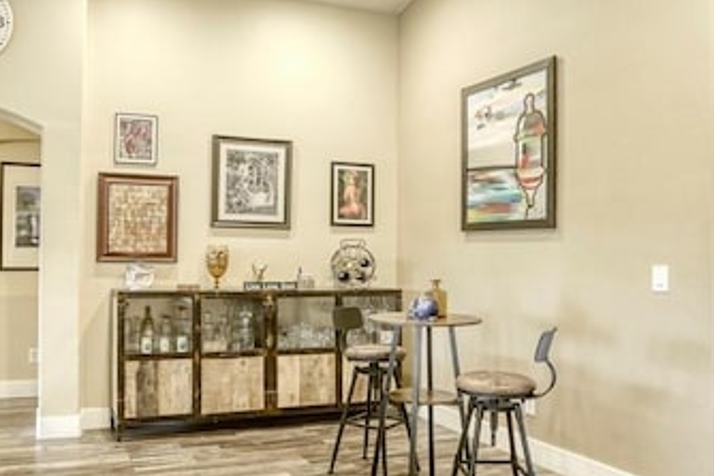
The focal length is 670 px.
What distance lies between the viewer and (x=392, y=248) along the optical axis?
588 centimetres

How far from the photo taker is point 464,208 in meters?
4.91

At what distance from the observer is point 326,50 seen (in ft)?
18.6

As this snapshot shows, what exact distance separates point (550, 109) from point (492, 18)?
95 cm

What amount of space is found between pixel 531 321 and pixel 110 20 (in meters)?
3.70

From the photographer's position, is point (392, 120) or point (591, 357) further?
point (392, 120)

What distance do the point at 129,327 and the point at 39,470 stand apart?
1.12 m

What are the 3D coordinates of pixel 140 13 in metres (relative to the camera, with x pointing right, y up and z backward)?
(-1.66, 1.72, -5.01)

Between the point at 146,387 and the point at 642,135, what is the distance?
3.50 meters

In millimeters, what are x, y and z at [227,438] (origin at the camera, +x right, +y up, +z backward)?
(-915, -1407, -4676)

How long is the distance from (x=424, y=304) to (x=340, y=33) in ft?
9.87

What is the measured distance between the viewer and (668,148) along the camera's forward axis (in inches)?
138

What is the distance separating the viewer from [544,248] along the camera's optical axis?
4276 millimetres

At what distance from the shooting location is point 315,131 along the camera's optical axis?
220 inches

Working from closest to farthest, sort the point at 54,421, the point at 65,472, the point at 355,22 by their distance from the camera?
the point at 65,472 → the point at 54,421 → the point at 355,22

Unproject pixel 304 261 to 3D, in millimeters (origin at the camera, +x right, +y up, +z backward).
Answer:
(-442, -192, -5512)

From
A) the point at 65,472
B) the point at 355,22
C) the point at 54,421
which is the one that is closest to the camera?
the point at 65,472

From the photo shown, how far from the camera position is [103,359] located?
4842 mm

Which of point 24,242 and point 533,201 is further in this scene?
point 24,242

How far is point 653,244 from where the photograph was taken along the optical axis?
11.7 feet

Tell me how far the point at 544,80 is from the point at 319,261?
7.54ft

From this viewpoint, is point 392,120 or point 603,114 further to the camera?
point 392,120

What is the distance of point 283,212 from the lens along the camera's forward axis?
17.8ft
